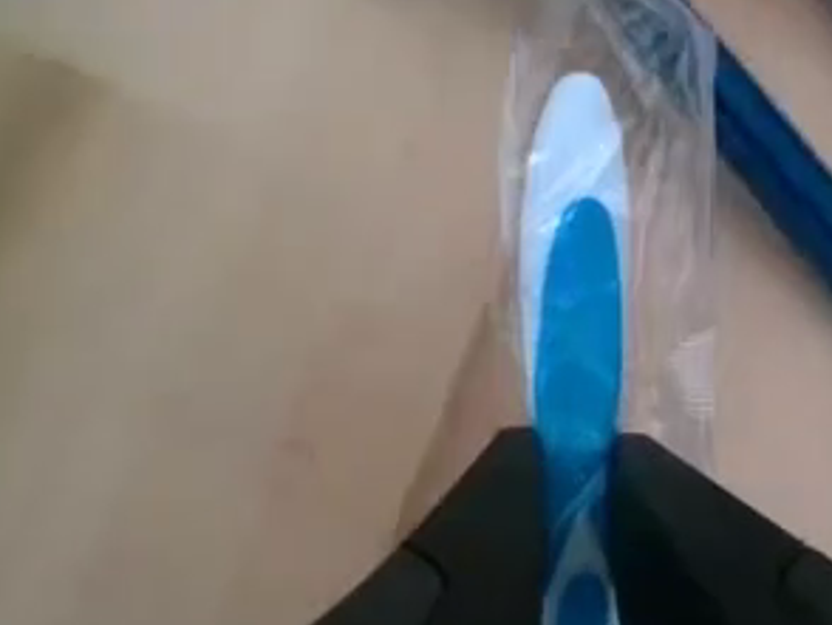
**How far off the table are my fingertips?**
33 mm

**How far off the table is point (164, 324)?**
0 mm

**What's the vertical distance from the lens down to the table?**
142 mm

